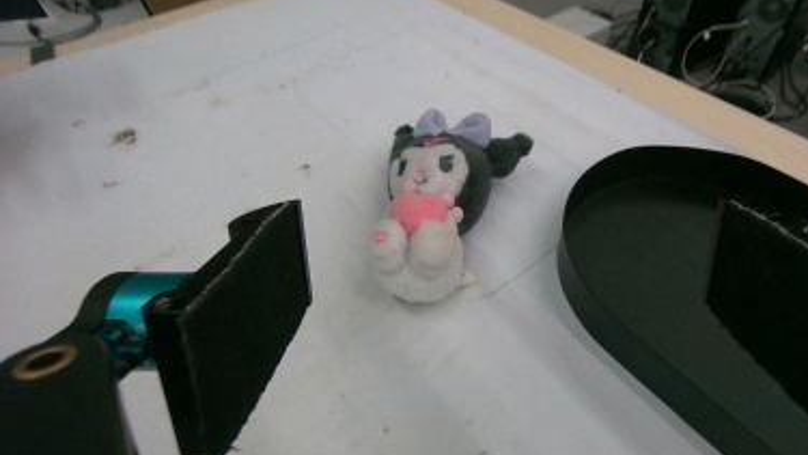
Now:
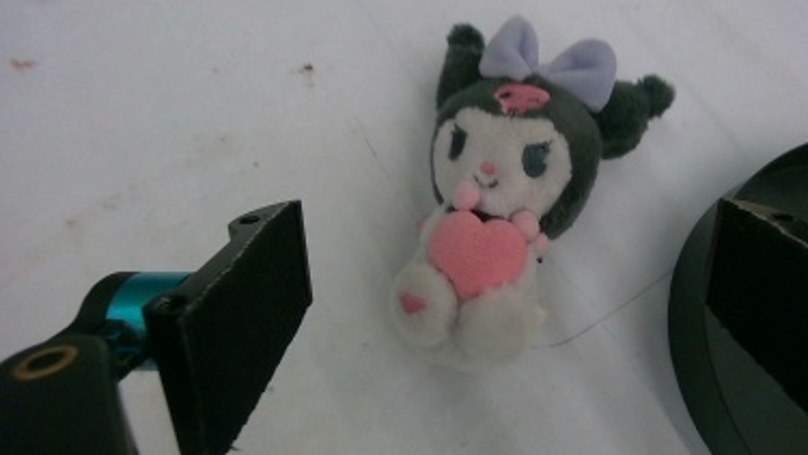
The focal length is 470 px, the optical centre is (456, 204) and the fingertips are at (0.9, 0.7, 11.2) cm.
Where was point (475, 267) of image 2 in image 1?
[416, 212]
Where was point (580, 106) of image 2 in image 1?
[472, 144]
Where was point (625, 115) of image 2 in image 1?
[503, 150]
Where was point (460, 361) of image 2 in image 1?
[414, 276]
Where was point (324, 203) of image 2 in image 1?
[319, 236]
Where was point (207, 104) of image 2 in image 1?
[238, 192]
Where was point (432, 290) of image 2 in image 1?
[390, 228]
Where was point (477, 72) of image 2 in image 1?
[411, 138]
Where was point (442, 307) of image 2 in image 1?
[398, 237]
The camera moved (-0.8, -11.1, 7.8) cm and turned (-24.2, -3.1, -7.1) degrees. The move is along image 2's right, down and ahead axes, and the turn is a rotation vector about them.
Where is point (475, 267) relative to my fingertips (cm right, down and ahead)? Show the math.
In image 1: (416, 212)
Lens distortion: small
Without the rotation = (416, 212) rotated by (24.2, 3.1, 7.1) degrees = (452, -1)
Parallax in y = -1 - 267 = -268 px
Pixels from centre = -1 - 204 = -205 px
Depth = (focal length * move down - pixels from centre * move ahead) / parallax = (470 * (-11.1) - (-205) * 7.8) / (-268) = (-5217 - (-1599)) / (-268) = -3618 / (-268) = 13.5 cm
Right of the camera = (x - centre x) * depth / focal length = (475 - 456) * 13.5 / 470 = 0.5 cm
Down from the camera = (y - centre y) * depth / focal length = (267 - 204) * 13.5 / 470 = 1.8 cm
From the fingertips = (right, down, depth) - fingertips = (0.5, 1.8, 13.5) - (0.9, 0.7, 11.2) = (-0.4, 1.1, 2.3) cm
Between the fingers? no
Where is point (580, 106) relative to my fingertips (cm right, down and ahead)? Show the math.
In image 1: (472, 144)
Lens distortion: small
Without the rotation = (472, 144) rotated by (24.2, 3.1, 7.1) degrees = (525, -79)
Parallax in y = -79 - 106 = -185 px
Pixels from centre = -79 - 204 = -283 px
Depth = (focal length * move down - pixels from centre * move ahead) / parallax = (470 * (-11.1) - (-283) * 7.8) / (-185) = (-5217 - (-2207.4)) / (-185) = -3009.6 / (-185) = 16.3 cm
Right of the camera = (x - centre x) * depth / focal length = (580 - 456) * 16.3 / 470 = 4.3 cm
Down from the camera = (y - centre y) * depth / focal length = (106 - 204) * 16.3 / 470 = -3.4 cm
From the fingertips = (right, down, depth) - fingertips = (4.3, -3.4, 16.3) - (0.9, 0.7, 11.2) = (3.4, -4.1, 5.1) cm
Between the fingers? no
